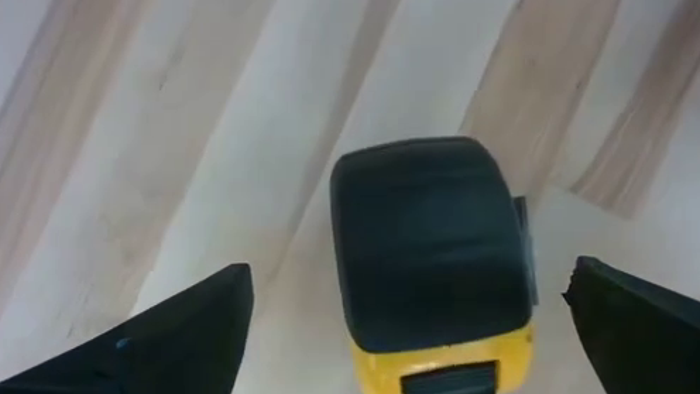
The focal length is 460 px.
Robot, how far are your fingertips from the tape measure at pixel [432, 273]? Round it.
1 cm.
